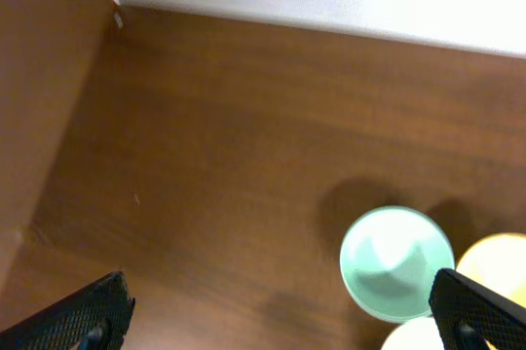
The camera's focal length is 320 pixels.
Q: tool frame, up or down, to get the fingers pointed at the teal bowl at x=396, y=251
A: Down
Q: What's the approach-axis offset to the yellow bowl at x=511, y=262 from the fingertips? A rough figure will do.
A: 21 cm
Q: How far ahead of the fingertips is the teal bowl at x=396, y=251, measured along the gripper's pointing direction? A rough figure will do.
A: 24 cm
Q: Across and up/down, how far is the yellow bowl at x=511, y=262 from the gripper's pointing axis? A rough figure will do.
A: Right by 26 cm, down by 18 cm
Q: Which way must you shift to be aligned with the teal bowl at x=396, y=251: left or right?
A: Right
